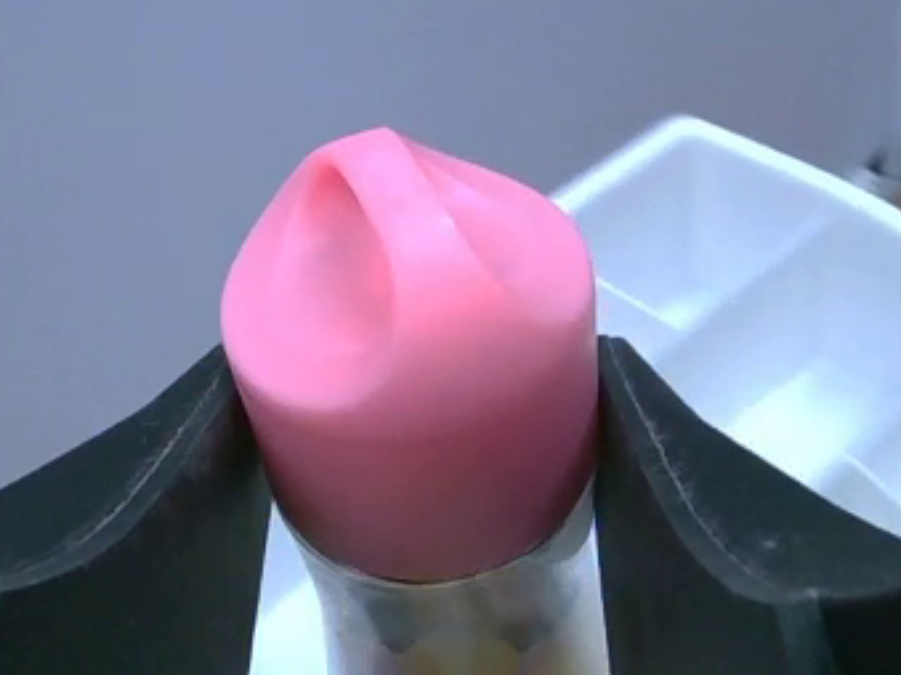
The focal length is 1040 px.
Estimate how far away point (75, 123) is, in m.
0.330
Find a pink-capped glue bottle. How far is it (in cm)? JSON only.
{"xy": [407, 296], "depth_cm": 10.9}
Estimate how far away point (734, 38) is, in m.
0.571
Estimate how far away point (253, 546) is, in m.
0.124
